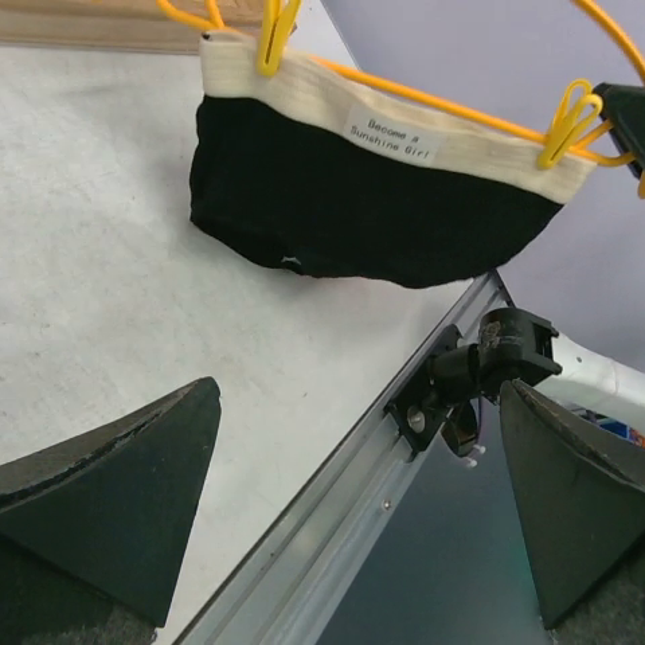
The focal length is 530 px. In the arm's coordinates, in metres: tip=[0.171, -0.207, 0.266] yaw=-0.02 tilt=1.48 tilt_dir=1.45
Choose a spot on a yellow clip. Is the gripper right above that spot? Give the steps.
Yellow clip: at (567, 126)
Going straight down, the gripper lands at: (37, 510)
Gap right in the picture ~ 0.139 m
Gap up in the picture ~ 0.219 m
Picture right, in the arm's axes = (cos(yaw), sin(yaw)) = (cos(-0.02), sin(-0.02)) = (1.000, -0.020)
Picture up, in the arm's axes = (-sin(yaw), cos(yaw)) = (0.020, 1.000)
Move = gap right * picture right + gap up * picture up = 0.139 * (1.000, -0.020) + 0.219 * (0.020, 1.000) = (0.143, 0.216) m
New position = tip + move = (0.171, -0.207) + (0.143, 0.216) = (0.314, 0.009) m
Distance to move = sqrt(0.143**2 + 0.216**2) = 0.259 m
Lined up (within 0.02 m)? 0.259 >= 0.02, so no
